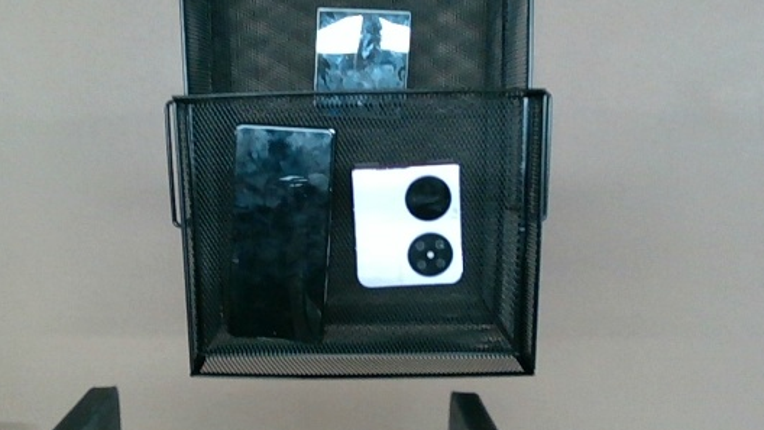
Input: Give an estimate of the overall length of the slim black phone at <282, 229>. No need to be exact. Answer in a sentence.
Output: That's around 158 millimeters.
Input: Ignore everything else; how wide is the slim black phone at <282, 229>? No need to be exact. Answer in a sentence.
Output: I'd put it at 71 millimeters.
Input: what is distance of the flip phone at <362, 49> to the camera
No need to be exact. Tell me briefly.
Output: Close to 500 millimeters.
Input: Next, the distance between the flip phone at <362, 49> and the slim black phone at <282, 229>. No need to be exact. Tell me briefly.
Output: approx 189 millimeters
